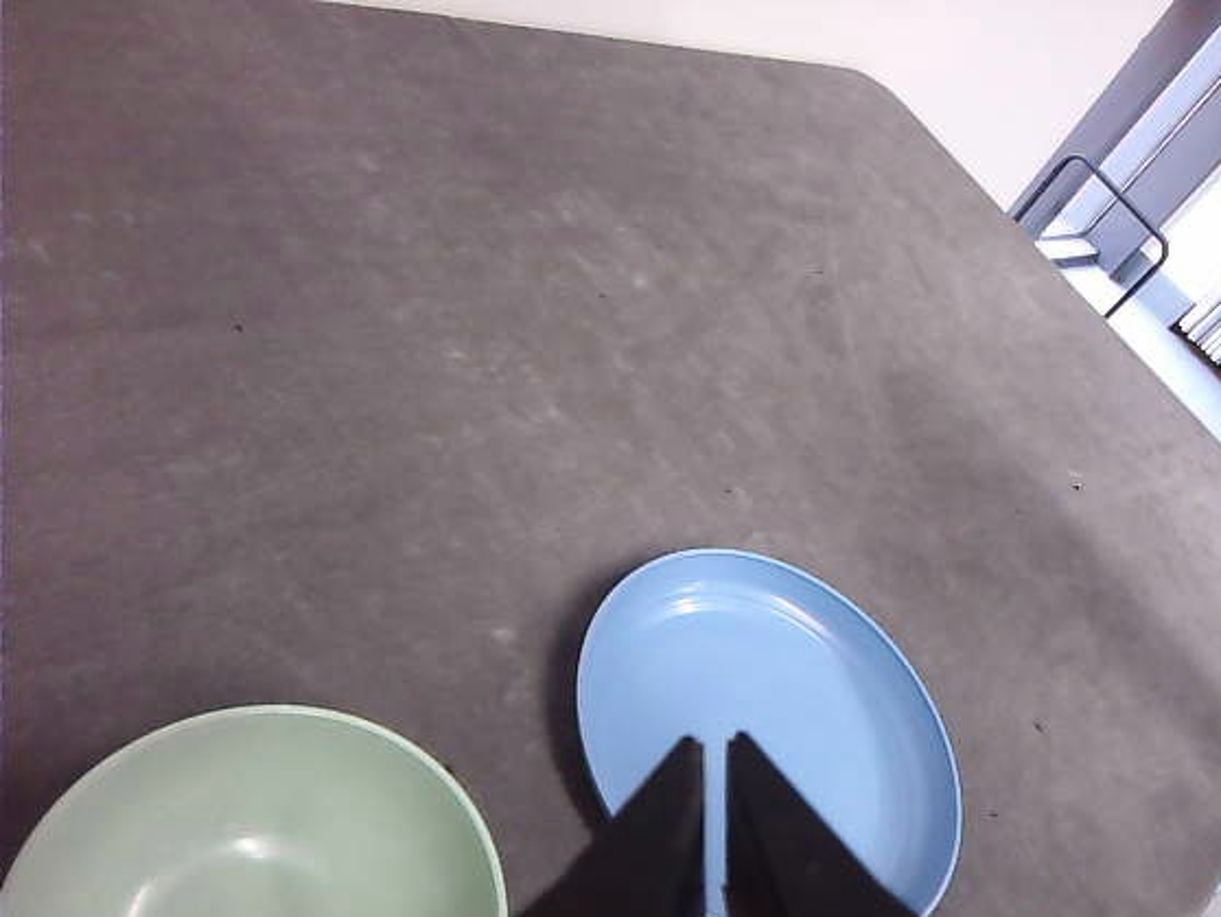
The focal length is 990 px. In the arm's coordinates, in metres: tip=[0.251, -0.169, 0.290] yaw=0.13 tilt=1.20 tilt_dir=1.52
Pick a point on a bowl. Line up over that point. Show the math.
Bowl: at (248, 883)
Going straight down, the gripper lands: below the image
Gap right in the image ≈ -0.056 m
Gap up in the image ≈ 0.088 m
Image right, in the arm's axes = (cos(yaw), sin(yaw)) = (cos(0.13), sin(0.13)) = (0.992, 0.130)
Image up, in the arm's axes = (-sin(yaw), cos(yaw)) = (-0.130, 0.992)
Move = gap right × image right + gap up × image up = -0.056 × (0.992, 0.130) + 0.088 × (-0.130, 0.992) = (-0.067, 0.080) m
Goal = tip + move = (0.251, -0.169) + (-0.067, 0.080) = (0.184, -0.089) m
Distance to move = √((-0.067)² + 0.080²) = 0.104 m
Already lined up (within 0.02 m)? 0.104 ≥ 0.02, so no
